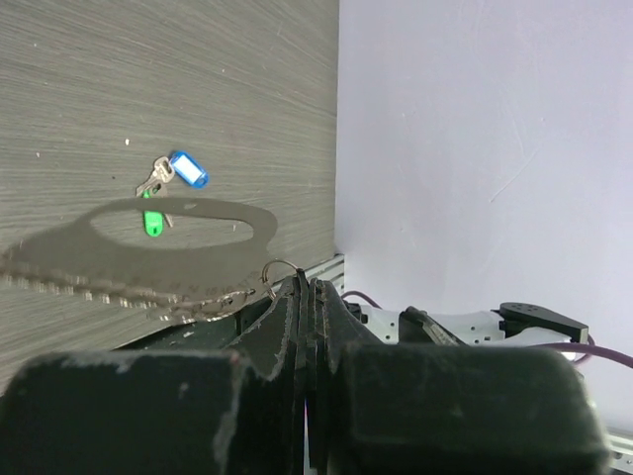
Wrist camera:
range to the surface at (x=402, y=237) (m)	0.81
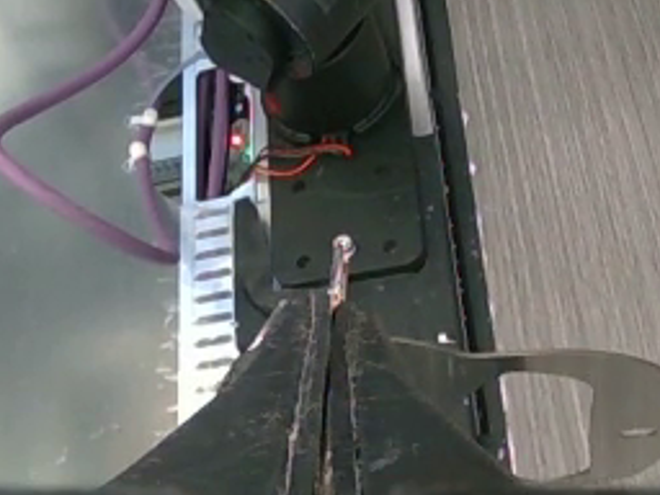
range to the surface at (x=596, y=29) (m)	0.48
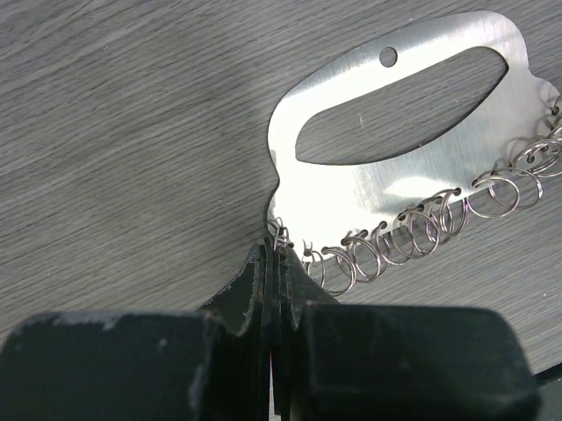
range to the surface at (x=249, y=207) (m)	0.15
